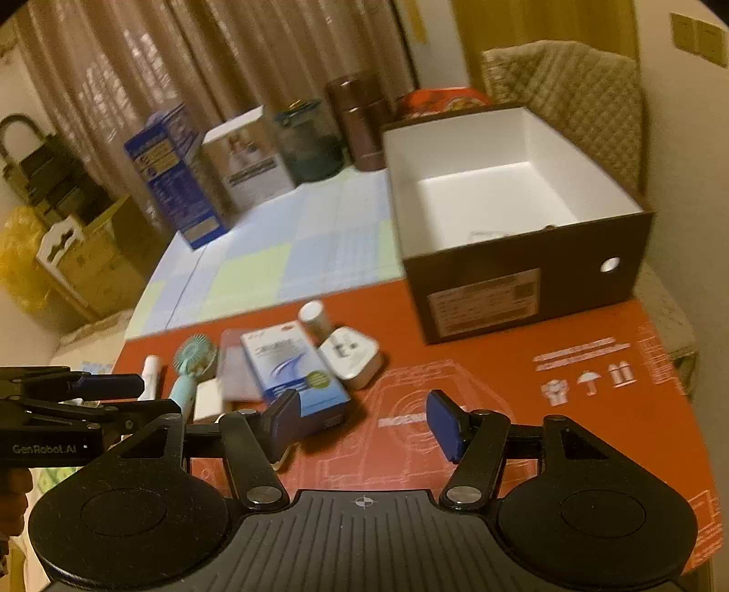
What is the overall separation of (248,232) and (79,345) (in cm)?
120.7

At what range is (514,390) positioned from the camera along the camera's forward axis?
28.7 centimetres

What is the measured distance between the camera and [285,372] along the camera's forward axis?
1.008 ft

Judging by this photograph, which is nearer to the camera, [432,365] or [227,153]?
[432,365]

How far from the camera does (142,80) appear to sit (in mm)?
1101

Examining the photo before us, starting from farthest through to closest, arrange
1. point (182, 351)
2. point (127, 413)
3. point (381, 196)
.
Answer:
1. point (381, 196)
2. point (182, 351)
3. point (127, 413)

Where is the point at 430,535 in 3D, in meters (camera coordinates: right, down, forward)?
(0.011, 0.037, 0.048)

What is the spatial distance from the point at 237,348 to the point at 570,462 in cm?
39.1

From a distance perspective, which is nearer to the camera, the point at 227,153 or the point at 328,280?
the point at 328,280

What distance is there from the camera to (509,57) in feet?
1.63

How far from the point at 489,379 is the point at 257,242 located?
1.518 ft

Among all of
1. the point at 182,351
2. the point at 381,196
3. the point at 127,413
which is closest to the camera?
the point at 127,413

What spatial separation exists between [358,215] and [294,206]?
0.535ft

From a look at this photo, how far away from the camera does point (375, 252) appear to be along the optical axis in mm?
473

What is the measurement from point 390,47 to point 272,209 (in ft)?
3.59

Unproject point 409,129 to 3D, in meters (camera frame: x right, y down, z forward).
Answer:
(0.076, -0.295, 0.484)

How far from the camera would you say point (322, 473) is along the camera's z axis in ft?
0.95

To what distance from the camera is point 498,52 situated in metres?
0.50

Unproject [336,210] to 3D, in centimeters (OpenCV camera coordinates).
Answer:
(-4.4, -18.3, 57.9)

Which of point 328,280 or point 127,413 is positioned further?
point 328,280

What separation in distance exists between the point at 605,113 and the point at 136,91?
188.3 centimetres

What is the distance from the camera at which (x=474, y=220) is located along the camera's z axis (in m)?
0.45

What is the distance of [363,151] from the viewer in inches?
24.02
